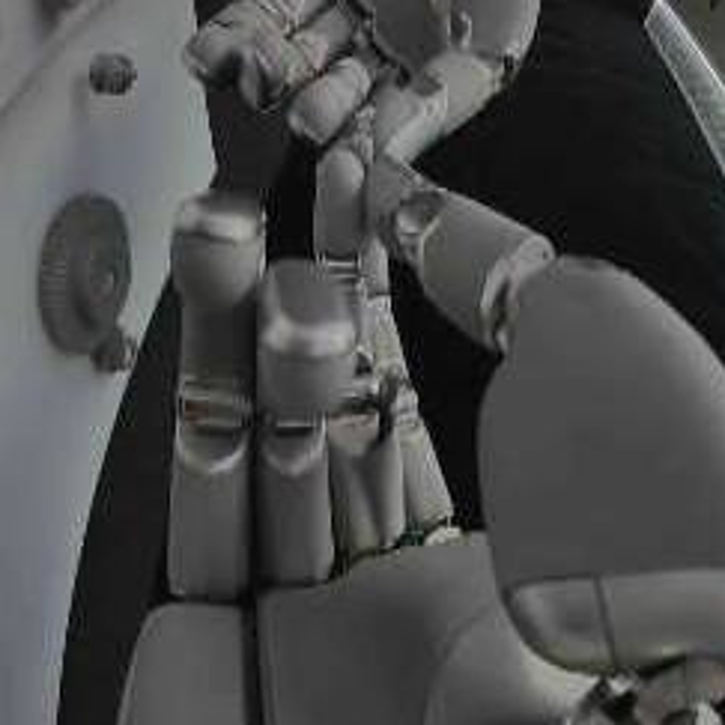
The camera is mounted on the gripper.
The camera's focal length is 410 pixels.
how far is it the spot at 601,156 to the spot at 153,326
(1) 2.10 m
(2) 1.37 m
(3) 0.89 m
2
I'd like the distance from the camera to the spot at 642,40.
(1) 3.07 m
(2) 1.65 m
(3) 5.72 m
2
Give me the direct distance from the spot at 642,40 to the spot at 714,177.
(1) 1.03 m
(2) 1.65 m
1
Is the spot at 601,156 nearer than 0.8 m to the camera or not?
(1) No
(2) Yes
1
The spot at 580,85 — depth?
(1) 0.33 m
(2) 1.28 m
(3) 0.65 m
2
